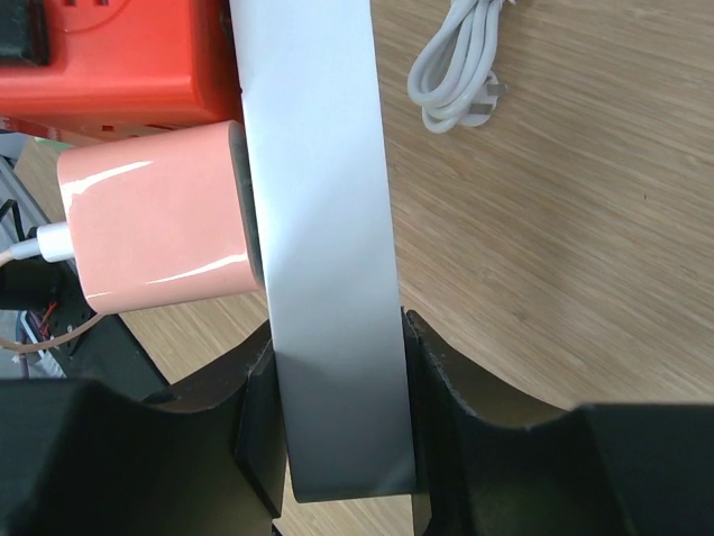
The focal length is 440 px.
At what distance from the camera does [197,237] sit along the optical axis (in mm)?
101

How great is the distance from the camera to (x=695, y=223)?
0.234 m

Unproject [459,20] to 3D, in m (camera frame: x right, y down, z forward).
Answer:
(0.057, -0.136, 0.241)

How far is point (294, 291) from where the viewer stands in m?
0.104

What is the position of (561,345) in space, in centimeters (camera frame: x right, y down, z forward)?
(12.1, 4.6, 25.9)

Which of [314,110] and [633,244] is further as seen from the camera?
[633,244]

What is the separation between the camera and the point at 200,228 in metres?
0.101

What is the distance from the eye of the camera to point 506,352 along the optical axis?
273mm

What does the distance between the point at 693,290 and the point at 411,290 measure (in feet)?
0.531

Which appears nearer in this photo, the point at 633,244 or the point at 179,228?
the point at 179,228

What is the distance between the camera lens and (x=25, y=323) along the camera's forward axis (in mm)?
572

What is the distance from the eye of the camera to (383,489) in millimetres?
107

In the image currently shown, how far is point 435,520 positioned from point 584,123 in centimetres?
26.3

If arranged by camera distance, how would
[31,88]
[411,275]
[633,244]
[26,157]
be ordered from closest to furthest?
[31,88]
[633,244]
[411,275]
[26,157]

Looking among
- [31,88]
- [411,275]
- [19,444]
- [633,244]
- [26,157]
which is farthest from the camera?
[26,157]

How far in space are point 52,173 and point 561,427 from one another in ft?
2.373

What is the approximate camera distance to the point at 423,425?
94mm

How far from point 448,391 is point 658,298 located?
22.0cm

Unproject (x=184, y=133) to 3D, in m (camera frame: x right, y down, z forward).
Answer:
(-0.039, -0.031, 0.100)

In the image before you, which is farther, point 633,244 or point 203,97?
point 633,244

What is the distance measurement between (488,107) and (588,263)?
119mm

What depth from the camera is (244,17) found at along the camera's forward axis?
96 millimetres

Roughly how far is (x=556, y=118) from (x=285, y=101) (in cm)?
23.5
